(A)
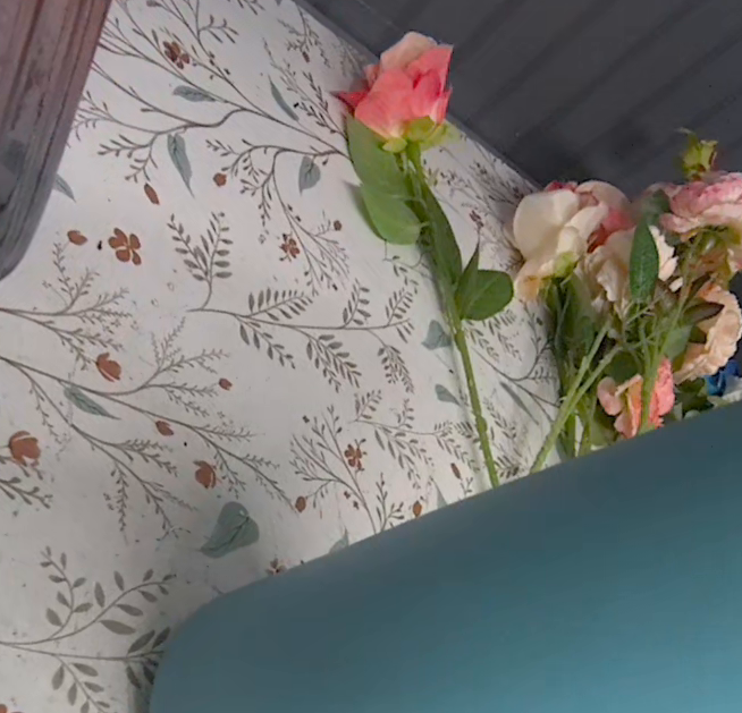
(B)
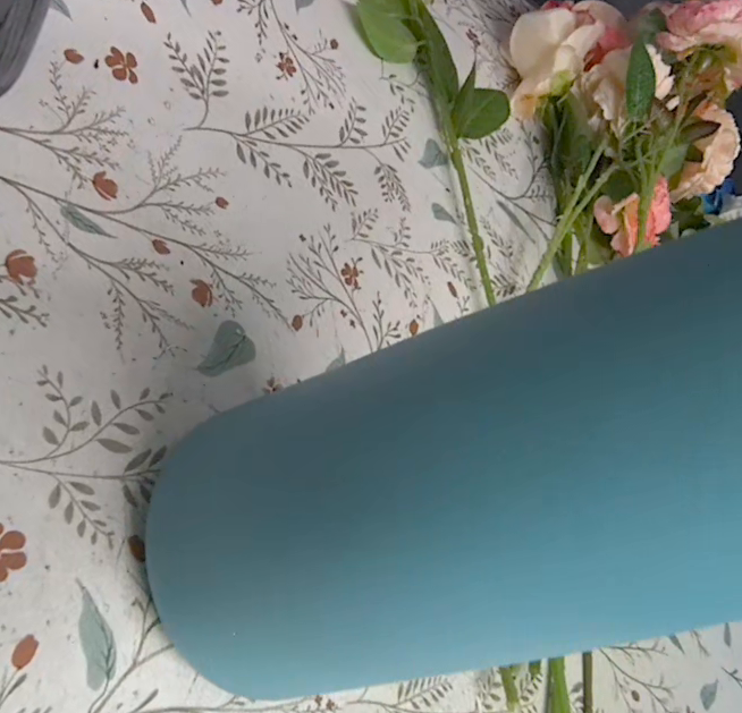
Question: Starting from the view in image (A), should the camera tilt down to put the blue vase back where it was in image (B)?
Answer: yes

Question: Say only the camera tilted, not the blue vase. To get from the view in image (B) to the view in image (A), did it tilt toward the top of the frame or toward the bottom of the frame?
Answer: toward the top of the frame

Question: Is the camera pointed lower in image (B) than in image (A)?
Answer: yes

